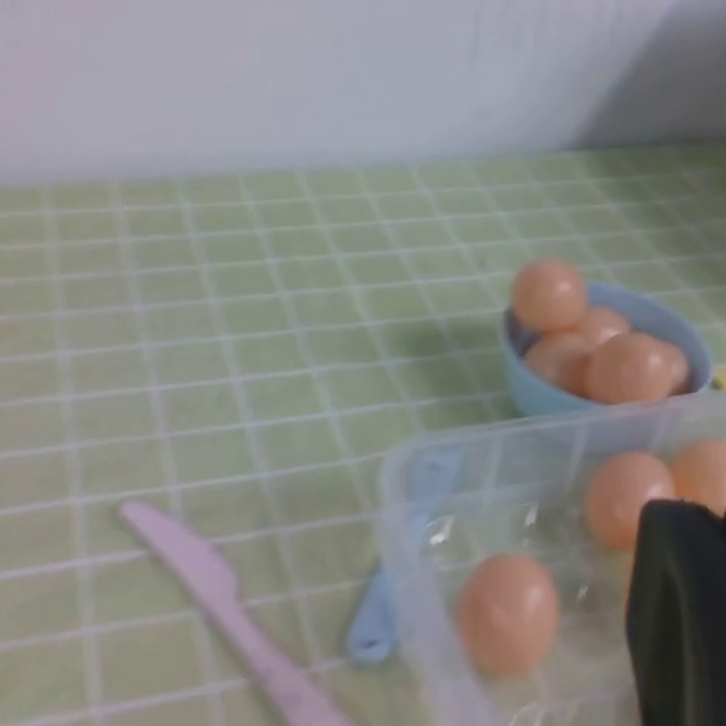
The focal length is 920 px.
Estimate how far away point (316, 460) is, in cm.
52.5
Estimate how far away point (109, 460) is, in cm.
51.4
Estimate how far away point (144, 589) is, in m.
0.450
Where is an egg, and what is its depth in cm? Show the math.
Position in the image: (505, 610)
Edge pixels: (507, 554), (507, 676)
Apparent size = 676 - 554 = 122 px
Physical size ≈ 5.3 cm
Depth = focal length * physical size / apparent size = 920 * 5.3 / 122 = 40.0 cm
